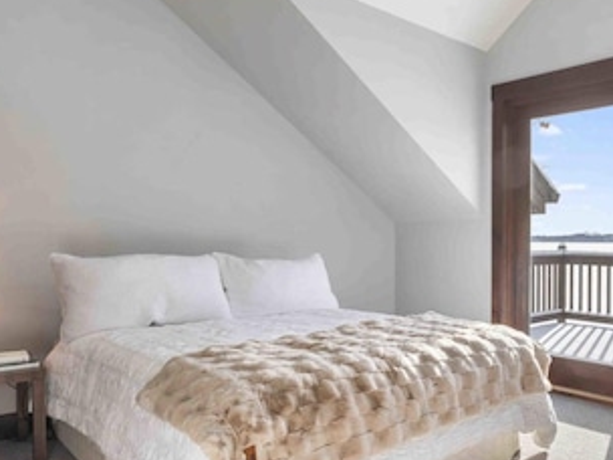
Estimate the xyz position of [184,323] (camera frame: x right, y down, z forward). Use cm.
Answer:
(-61, 51, 319)

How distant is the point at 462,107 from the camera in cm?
407

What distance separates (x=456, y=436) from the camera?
2170mm

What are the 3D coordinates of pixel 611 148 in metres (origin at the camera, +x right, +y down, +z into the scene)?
(2.01, -0.54, 3.46)

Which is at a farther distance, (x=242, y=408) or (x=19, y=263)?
(x=19, y=263)

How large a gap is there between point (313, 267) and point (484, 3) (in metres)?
2.12

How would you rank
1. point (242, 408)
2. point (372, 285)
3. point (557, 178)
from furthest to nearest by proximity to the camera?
point (372, 285)
point (557, 178)
point (242, 408)

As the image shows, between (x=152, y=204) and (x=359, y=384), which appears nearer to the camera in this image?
(x=359, y=384)

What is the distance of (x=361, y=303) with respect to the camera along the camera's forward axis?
479cm

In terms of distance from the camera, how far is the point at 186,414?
71.1 inches

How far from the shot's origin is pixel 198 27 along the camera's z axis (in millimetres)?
4033

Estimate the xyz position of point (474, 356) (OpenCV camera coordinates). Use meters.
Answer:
(0.72, 0.54, 2.29)

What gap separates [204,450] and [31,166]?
2455mm

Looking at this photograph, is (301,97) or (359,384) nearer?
(359,384)

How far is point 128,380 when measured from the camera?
2343 mm

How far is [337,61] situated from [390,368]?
7.01ft

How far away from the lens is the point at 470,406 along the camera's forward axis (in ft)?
7.18

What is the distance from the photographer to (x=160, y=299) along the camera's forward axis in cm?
322

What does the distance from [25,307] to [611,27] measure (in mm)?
3816

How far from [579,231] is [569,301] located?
121cm

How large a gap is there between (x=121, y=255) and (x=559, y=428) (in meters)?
2.81

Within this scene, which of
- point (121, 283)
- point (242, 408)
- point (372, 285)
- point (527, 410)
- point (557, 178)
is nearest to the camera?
point (242, 408)

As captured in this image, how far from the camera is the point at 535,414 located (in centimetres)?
243
